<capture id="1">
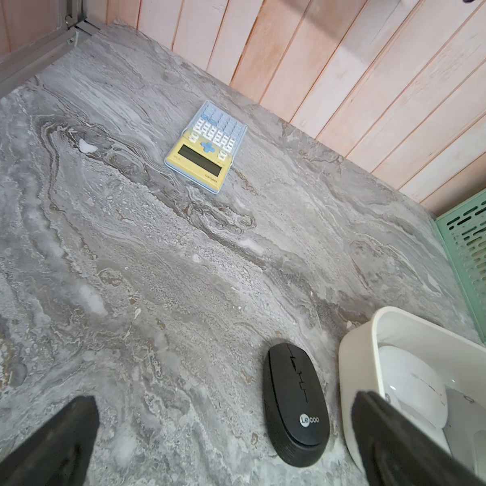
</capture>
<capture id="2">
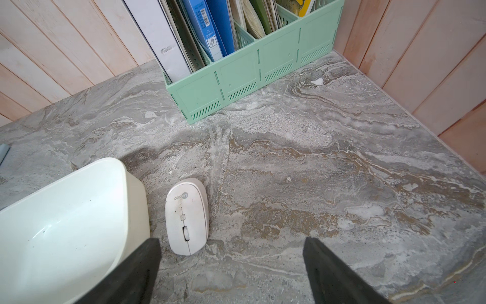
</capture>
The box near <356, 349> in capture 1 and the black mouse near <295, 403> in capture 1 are 0.096 m apart.
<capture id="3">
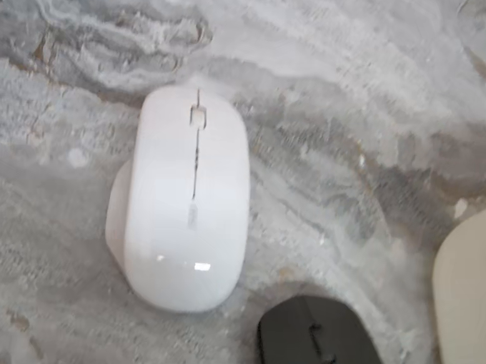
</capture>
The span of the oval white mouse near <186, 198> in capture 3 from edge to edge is 0.071 m.
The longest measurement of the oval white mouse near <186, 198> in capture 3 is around 0.110 m.
